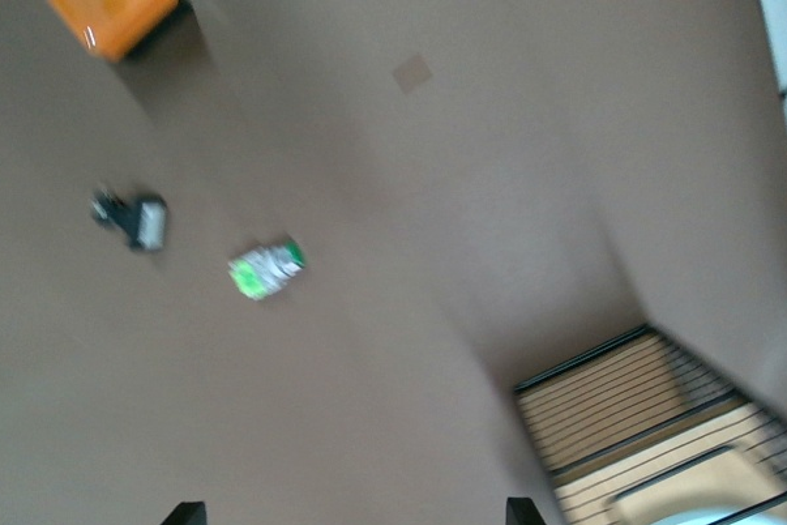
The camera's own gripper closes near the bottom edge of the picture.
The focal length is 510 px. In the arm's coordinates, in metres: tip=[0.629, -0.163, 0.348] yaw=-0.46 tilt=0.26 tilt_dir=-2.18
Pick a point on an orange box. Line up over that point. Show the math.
Orange box: at (107, 26)
Spot straight below the gripper: (394, 259)
Error right in the image ≈ -0.213 m
Error up in the image ≈ 0.199 m
Image right, in the arm's axes = (cos(yaw), sin(yaw)) = (cos(-0.46), sin(-0.46)) = (0.896, -0.444)
Image up, in the arm's axes = (-sin(yaw), cos(yaw)) = (0.444, 0.896)
Move = error right * image right + error up * image up = -0.213 * (0.896, -0.444) + 0.199 * (0.444, 0.896) = (-0.102, 0.273) m
New position = tip + move = (0.629, -0.163) + (-0.102, 0.273) = (0.527, 0.110) m
Distance to move = sqrt((-0.102)^2 + 0.273^2) = 0.291 m
Lined up to begin with (within 0.02 m)? 0.291 >= 0.02, so no
